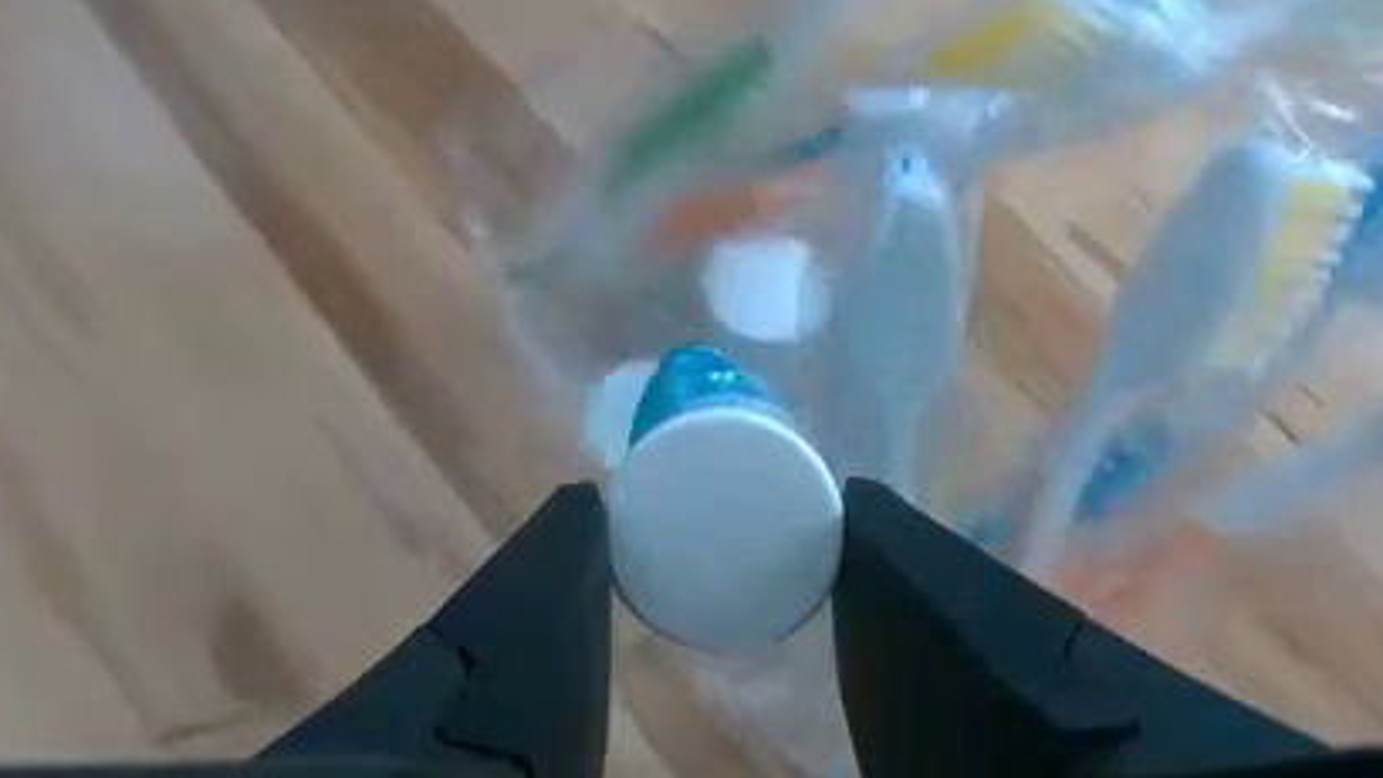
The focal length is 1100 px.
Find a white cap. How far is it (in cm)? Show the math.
Position in the image: (721, 498)
Edges: (725, 407), (725, 651)
Size in the image = 651 − 407 = 244 px
Real size ≈ 2.2 cm
Distance = focal length × real size ÷ size in the image = 1100 × 2.2 ÷ 244 = 9.9 cm
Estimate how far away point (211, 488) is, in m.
0.29
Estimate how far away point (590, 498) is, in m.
0.10
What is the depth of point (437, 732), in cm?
6.1
